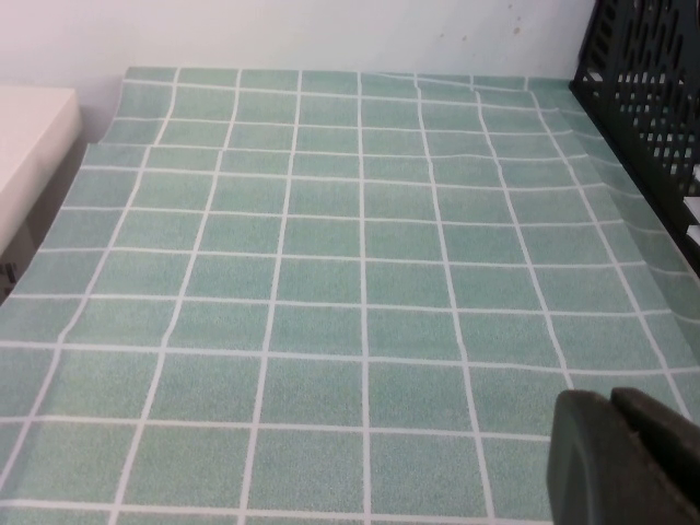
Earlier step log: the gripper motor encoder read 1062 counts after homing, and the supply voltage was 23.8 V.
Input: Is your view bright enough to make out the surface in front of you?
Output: Yes, the scene is well lit and the surface is clearly visible.
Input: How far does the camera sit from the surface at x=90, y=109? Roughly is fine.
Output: 59 cm
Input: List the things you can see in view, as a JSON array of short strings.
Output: ["green cloth with a white grid pattern", "white wall", "pale block-like object at the left edge", "black perforated panel", "dark gripper part"]
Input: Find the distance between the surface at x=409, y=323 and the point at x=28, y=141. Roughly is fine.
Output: 31 cm
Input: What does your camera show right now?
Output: A green cloth with a white grid pattern covers a flat surface in front of a white wall, with a black perforated panel on the right, a pale block-like object on the left and a dark gripper part in the lower right corner.
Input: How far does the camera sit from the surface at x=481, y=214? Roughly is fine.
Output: 43 cm
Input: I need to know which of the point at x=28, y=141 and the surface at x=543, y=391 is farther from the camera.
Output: The point at x=28, y=141
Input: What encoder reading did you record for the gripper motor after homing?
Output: 1062 counts
